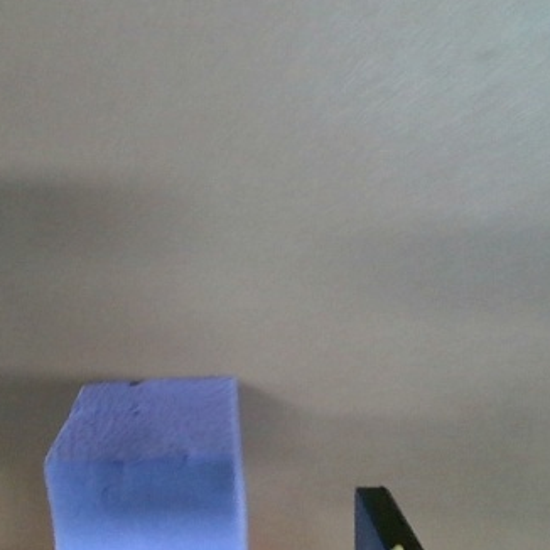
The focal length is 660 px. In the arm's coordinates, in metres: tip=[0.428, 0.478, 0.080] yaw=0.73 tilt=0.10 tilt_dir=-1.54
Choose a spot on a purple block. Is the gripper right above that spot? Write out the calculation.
Purple block: at (150, 501)
Spot straight below the gripper: (173, 459)
Offset right in the picture: about -0.006 m
Offset up in the picture: about -0.012 m
Picture right, in the arm's axes = (cos(yaw), sin(yaw)) = (cos(0.73), sin(0.73)) = (0.745, 0.667)
Picture up, in the arm's axes = (-sin(yaw), cos(yaw)) = (-0.667, 0.745)
Move = offset right * picture right + offset up * picture up = -0.006 * (0.745, 0.667) + (-0.012) * (-0.667, 0.745) = (0.004, -0.013) m
Target = tip + move = (0.428, 0.478) + (0.004, -0.013) = (0.432, 0.465) m
Length of the move = sqrt(0.004^2 + (-0.013)^2) = 0.014 m
Lined up (within 0.02 m)? 0.014 < 0.02, so yes
